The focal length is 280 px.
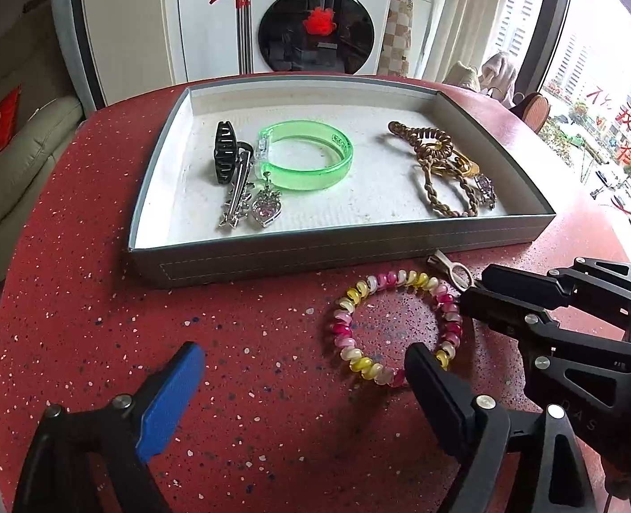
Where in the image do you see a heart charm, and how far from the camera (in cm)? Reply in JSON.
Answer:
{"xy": [266, 207], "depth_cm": 16.3}

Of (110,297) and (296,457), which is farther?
(110,297)

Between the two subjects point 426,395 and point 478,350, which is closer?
point 426,395

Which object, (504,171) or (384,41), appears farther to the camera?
(384,41)

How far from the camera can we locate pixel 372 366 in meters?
0.117

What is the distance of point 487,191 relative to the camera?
7.70 inches

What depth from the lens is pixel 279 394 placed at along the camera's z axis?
112 mm

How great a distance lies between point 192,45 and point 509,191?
121.1 centimetres

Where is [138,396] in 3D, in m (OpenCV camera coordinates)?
(-0.056, 0.044, 0.067)

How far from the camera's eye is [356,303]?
0.138 metres

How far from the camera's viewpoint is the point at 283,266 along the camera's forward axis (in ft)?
0.451

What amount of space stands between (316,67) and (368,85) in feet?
3.262

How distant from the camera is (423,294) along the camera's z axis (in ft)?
0.484

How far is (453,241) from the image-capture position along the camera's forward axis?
0.150m

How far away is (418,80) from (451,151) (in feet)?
0.905

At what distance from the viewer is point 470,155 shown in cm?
24.4

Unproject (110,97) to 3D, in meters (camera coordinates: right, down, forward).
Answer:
(-0.676, -0.550, 0.617)

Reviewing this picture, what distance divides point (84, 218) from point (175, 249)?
5.40 inches

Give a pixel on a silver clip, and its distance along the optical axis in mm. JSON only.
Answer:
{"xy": [236, 198], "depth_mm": 164}
